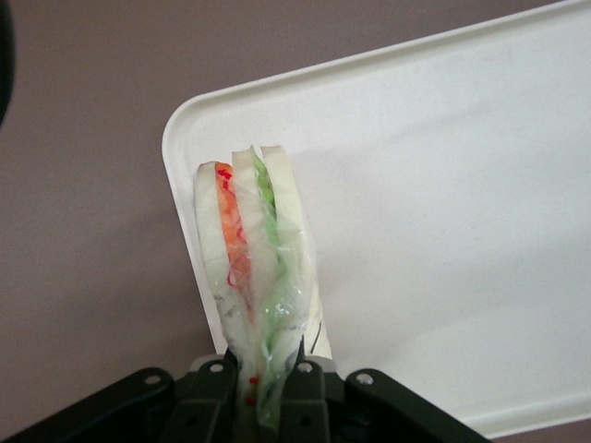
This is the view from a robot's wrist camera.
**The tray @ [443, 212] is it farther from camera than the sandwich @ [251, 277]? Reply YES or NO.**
YES

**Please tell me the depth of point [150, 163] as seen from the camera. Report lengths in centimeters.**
~23.9 centimetres

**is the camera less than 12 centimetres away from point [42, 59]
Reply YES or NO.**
NO

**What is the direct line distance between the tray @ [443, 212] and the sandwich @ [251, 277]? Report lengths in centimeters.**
~16.4 centimetres

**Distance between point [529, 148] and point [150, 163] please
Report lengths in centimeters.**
~25.0 centimetres

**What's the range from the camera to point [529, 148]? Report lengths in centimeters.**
~23.3 centimetres

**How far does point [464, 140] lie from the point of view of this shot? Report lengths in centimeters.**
~23.3 centimetres

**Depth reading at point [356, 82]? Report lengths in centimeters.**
~23.1 centimetres

